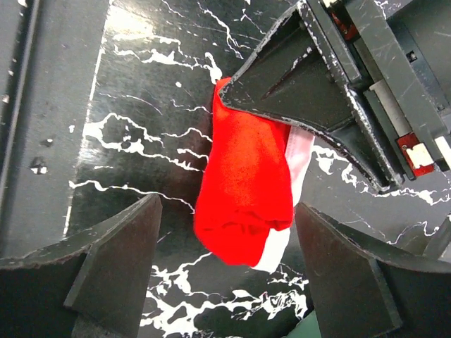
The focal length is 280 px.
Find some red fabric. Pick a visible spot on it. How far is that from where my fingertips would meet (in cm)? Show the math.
Where the fingertips would meet: at (224, 208), depth ≈ 14.9 cm
Red fabric: at (244, 200), depth ≈ 15.8 cm
Ahead = object depth - fingertip depth = 15.8 - 14.9 = 0.9 cm
Right of the fingertips ≈ 1.1 cm
Down from the fingertips ≈ -0.3 cm
Total distance = sqrt(ahead^2 + right^2 + down^2) = sqrt(0.9^2 + 1.1^2 + (-0.3)^2) = 1.5 cm
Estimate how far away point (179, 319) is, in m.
0.218
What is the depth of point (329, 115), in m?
0.143
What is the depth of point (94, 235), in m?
0.095
